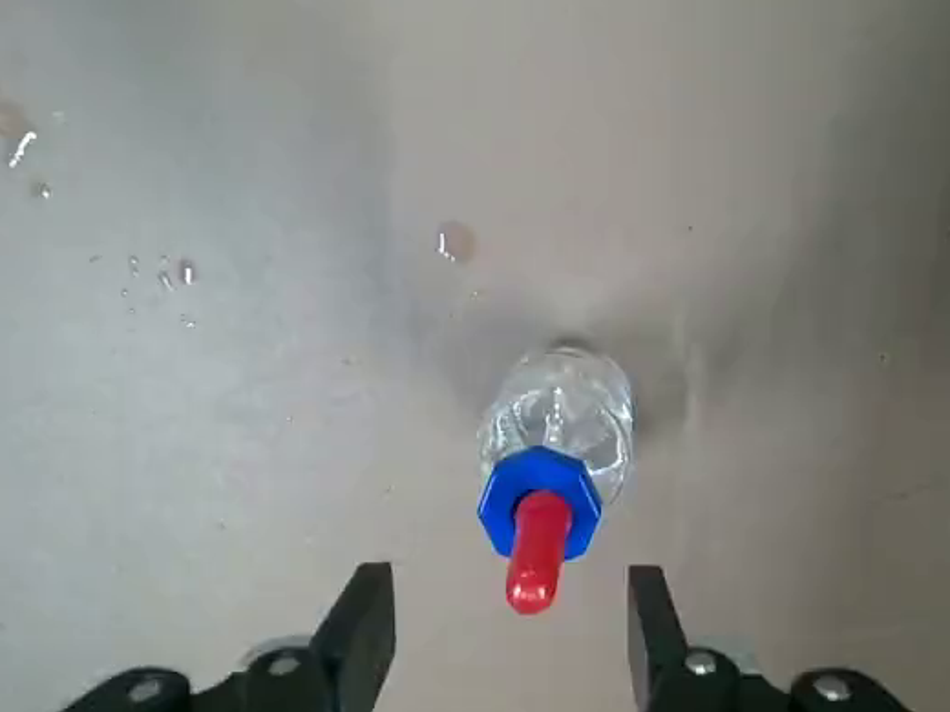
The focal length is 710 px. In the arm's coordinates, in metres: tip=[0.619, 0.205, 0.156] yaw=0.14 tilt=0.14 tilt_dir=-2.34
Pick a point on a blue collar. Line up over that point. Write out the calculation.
Blue collar: pixel (559, 470)
Going straight down, the gripper lands at: (531, 534)
Gap right in the image ≈ 0.005 m
Gap up in the image ≈ 0.009 m
Image right, in the arm's axes = (cos(yaw), sin(yaw)) = (cos(0.14), sin(0.14)) = (0.990, 0.140)
Image up, in the arm's axes = (-sin(yaw), cos(yaw)) = (-0.140, 0.990)
Move = gap right * image right + gap up * image up = 0.005 * (0.990, 0.140) + 0.009 * (-0.140, 0.990) = (0.004, 0.010) m
Goal = tip + move = (0.619, 0.205) + (0.004, 0.010) = (0.623, 0.215) m
Distance to move = sqrt(0.004^2 + 0.010^2) = 0.011 m
Lined up before the move (within 0.02 m)? 0.011 < 0.02, so yes
